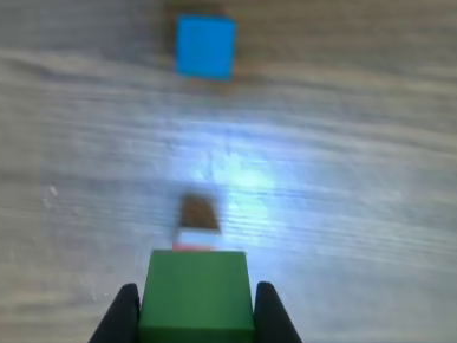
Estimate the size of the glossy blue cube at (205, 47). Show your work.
Actual size ≈ 2.8 cm
Opposite edges: (204, 77), (207, 16)
Size in pixels = √((207 - 204)² + (77 - 16)²) = 61 px
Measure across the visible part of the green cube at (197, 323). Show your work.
Actual size ≈ 2.4 cm
Opposite edges: (139, 322), (253, 324)
Size in pixels = √((253 - 139)² + (324 - 322)²) = 114 px
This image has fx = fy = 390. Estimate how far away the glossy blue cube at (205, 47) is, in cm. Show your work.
Depth = focal length × actual size / size in pixels = 390 × 2.8 / 61 = 17.9 cm
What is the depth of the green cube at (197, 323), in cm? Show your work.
Depth = focal length × actual size / size in pixels = 390 × 2.4 / 114 = 8.2 cm
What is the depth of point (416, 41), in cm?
19.9
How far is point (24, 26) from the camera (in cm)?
21.8
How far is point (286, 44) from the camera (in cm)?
20.6
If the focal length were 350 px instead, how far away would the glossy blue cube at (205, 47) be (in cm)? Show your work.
Depth = focal length × actual size / size in pixels = 350 × 2.8 / 61 = 16.1 cm
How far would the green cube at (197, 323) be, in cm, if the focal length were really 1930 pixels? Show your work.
Depth = focal length × actual size / size in pixels = 1930 × 2.4 / 114 = 40.6 cm
